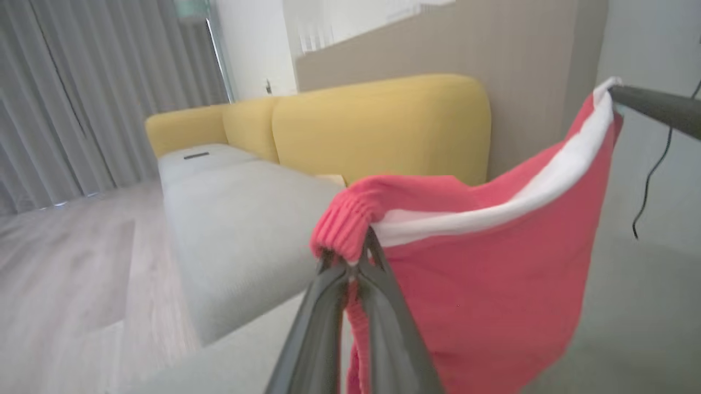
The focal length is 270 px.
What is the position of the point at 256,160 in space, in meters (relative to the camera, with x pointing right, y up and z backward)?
(-0.567, 0.296, -1.609)

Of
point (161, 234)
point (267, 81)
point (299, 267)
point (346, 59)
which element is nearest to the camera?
point (299, 267)

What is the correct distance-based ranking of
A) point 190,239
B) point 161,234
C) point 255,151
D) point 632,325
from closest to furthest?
point 632,325
point 190,239
point 161,234
point 255,151

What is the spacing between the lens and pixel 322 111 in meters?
1.065

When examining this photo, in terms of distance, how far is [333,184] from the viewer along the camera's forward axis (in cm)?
100.2

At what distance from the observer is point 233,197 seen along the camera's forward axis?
92.0 centimetres

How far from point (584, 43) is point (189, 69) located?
360.0 cm

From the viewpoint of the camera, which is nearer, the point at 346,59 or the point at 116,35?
the point at 346,59

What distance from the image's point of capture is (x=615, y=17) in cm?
69.3

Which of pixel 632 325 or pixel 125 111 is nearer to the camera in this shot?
pixel 632 325

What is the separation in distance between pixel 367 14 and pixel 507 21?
3.208 ft

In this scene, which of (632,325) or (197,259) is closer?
(632,325)

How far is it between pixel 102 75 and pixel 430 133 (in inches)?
137.89

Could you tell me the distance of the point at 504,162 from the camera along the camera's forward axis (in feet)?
2.768

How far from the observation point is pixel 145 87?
2.812 meters

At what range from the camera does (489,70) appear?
31.21 inches

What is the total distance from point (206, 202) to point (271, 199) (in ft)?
0.843

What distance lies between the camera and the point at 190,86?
3.052 meters

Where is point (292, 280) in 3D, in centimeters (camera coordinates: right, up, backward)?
(-12.8, -15.6, -58.3)

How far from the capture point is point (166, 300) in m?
1.033

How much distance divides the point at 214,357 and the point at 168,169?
5.453 feet

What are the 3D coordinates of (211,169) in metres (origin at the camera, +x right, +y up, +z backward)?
(-0.729, 0.209, -1.394)

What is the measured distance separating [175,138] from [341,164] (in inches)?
81.54
